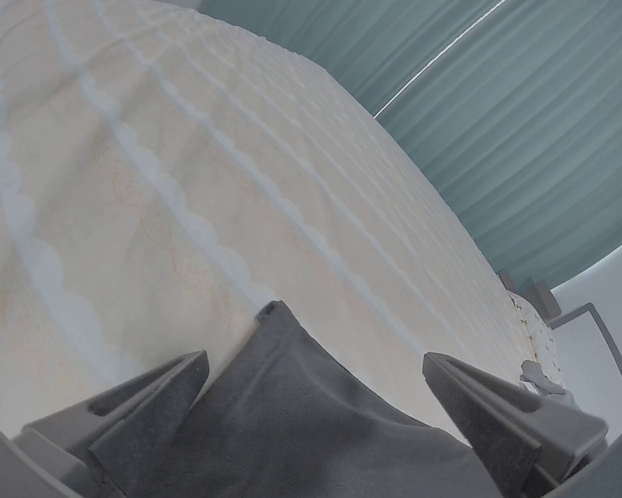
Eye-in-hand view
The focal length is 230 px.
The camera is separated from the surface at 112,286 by 8 cm.
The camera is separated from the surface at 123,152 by 11 cm.
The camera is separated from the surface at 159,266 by 10 cm.
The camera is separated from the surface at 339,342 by 15 cm.
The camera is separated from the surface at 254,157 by 20 cm.
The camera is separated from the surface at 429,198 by 67 cm.
